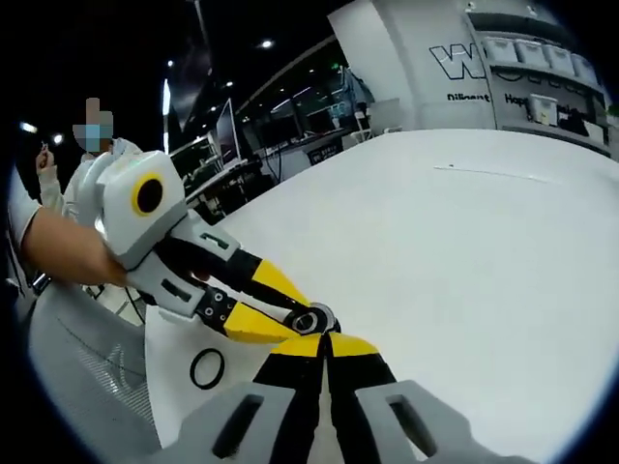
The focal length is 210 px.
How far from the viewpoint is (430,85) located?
4.982ft

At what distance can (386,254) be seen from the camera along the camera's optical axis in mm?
196

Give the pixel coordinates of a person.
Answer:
[83,170]

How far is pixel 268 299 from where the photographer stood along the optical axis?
14.5cm

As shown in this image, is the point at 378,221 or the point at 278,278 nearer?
the point at 278,278

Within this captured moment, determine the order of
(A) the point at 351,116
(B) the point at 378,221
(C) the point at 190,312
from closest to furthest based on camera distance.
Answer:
1. (C) the point at 190,312
2. (B) the point at 378,221
3. (A) the point at 351,116

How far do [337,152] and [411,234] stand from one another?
2.18 meters

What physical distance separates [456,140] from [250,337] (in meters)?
0.72

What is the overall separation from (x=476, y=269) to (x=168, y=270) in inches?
9.36

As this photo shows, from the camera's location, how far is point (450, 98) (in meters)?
1.50

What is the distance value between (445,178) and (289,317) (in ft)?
1.07

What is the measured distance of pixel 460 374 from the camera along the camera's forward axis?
0.255 feet

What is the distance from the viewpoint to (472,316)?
105mm

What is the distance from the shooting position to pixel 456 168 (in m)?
0.31

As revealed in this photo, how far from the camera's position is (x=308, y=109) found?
3376 millimetres

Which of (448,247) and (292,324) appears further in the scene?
(448,247)

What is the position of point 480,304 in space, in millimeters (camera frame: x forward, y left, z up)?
(109, -117, -48)

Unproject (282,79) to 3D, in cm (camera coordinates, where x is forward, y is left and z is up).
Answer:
(321.7, 73.1, 321.5)
